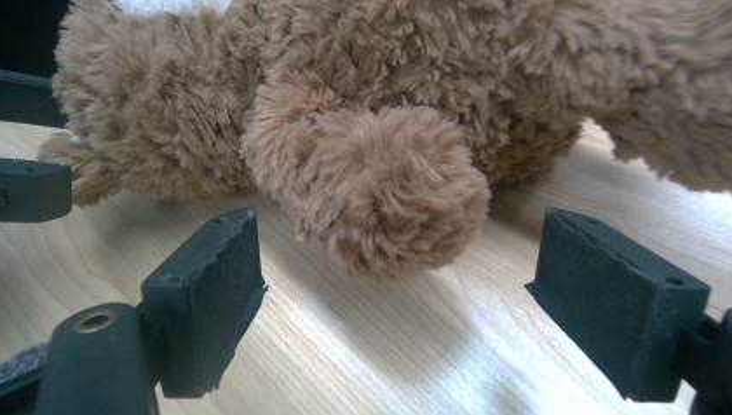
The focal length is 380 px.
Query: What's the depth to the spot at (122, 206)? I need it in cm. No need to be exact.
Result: 24 centimetres.
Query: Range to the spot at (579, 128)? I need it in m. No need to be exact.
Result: 0.16 metres.
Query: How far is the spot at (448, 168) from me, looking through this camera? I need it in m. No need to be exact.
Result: 0.11 metres.
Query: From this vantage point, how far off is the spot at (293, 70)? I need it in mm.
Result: 151 millimetres.
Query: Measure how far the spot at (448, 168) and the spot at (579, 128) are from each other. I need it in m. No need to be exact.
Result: 0.09 metres.
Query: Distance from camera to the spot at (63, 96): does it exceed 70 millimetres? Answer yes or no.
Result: Yes.
